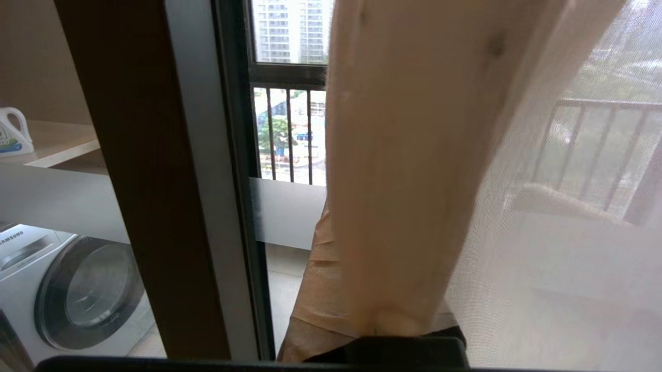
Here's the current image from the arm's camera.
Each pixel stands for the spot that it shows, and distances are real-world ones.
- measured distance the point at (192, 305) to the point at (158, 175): 5.5 in
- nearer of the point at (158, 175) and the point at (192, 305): The point at (158, 175)
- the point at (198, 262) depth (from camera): 11.9 in
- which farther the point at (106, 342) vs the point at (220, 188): The point at (106, 342)
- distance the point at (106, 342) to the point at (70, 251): 18.0 in
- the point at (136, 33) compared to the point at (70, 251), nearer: The point at (136, 33)
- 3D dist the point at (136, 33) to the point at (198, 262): 7.5 in
